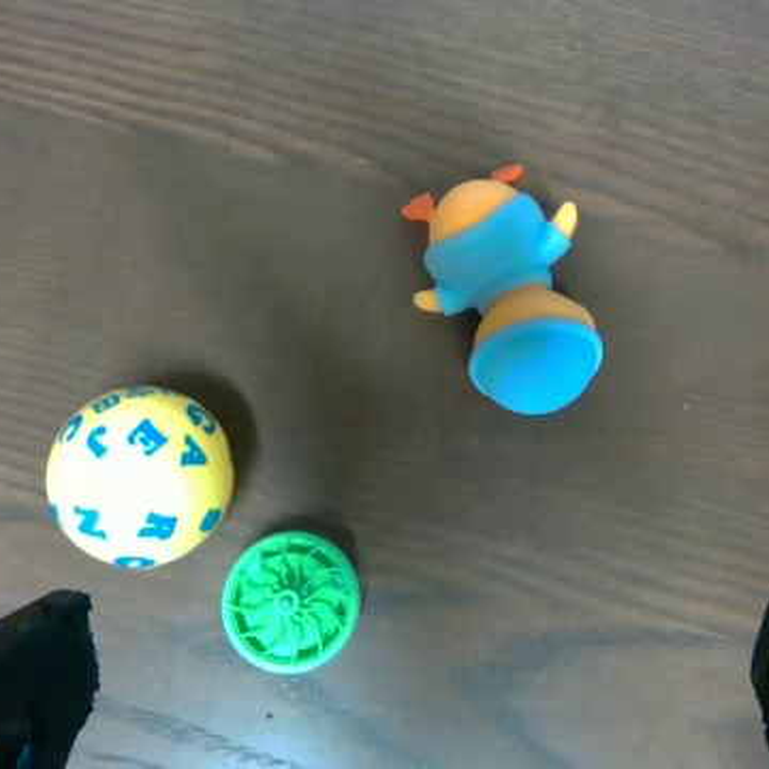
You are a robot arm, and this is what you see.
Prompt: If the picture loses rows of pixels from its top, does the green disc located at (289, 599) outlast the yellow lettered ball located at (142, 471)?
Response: Yes.

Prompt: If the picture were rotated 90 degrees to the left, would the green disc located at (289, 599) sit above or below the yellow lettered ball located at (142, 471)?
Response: Above.

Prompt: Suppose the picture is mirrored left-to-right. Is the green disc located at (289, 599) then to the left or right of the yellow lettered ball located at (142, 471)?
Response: Left.

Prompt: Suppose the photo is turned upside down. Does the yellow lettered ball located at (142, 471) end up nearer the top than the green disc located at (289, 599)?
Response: No.

